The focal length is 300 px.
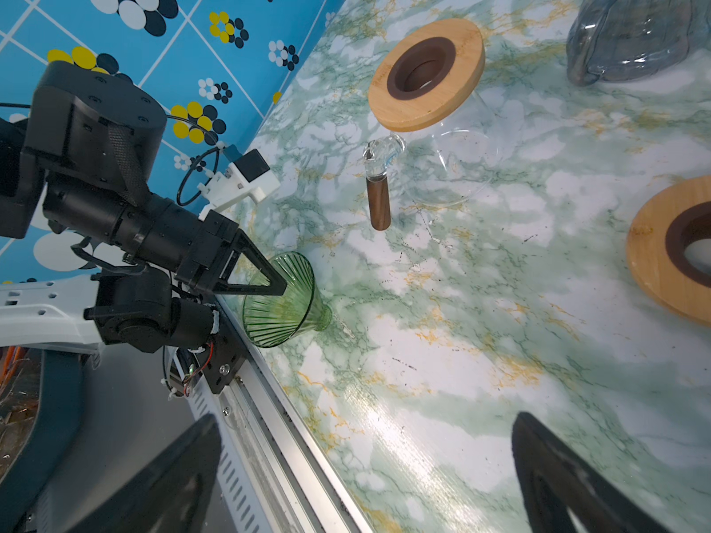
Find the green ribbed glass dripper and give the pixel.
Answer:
[283, 300]

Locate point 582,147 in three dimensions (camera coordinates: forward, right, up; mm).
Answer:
(271, 215, 106)

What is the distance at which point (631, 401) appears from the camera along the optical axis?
20.2 centimetres

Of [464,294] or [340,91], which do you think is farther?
[340,91]

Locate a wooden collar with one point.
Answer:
(426, 73)

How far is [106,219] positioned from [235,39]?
20.28 inches

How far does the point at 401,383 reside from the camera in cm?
29.2

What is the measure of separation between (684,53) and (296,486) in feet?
1.693

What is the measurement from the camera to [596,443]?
205 mm

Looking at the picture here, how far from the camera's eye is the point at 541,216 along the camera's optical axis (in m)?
0.272

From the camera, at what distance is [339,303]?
1.195ft

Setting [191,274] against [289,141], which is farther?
[289,141]

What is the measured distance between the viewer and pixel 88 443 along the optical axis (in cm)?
55.7

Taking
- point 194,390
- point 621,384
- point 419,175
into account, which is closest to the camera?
point 621,384

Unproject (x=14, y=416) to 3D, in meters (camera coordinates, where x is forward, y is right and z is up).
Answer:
(0.600, -0.649, -0.266)

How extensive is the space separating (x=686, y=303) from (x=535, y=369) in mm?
103

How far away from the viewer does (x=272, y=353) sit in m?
0.394

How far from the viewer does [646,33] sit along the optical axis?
0.227 metres

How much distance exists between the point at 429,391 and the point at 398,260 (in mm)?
132
